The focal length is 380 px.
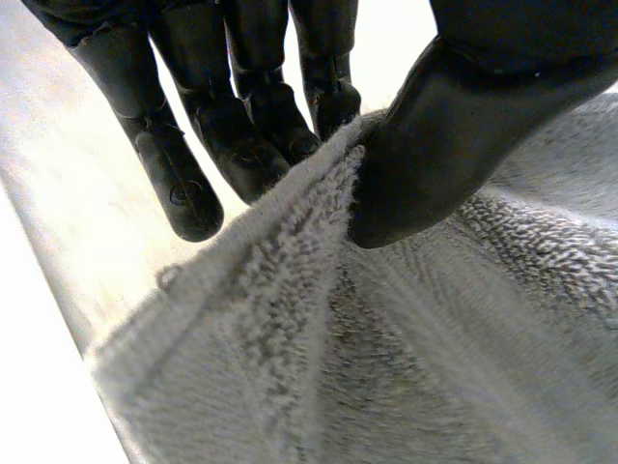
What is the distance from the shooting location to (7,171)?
24.49 inches

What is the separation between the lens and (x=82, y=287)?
0.57m

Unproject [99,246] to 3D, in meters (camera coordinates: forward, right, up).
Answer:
(0.595, -0.332, -0.019)

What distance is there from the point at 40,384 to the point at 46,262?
0.596 ft

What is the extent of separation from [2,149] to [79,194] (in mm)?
157

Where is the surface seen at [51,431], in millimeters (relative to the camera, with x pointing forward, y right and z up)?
(488, -335, -255)

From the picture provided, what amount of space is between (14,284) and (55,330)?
9.1 cm

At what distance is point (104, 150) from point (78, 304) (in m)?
0.26

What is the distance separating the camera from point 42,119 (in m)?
0.66

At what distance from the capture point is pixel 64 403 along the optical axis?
511mm

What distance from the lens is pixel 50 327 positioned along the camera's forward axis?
1.794 ft

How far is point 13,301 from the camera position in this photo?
539mm

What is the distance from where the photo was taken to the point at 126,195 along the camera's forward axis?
0.62 m

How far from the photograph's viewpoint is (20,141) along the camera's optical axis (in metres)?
0.64

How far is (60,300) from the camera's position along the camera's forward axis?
0.57 meters

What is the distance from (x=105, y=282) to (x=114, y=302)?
0.04 m

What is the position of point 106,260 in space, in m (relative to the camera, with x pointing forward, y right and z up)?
(0.589, -0.317, -0.039)

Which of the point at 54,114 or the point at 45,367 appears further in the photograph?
the point at 54,114

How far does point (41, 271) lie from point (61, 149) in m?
0.21
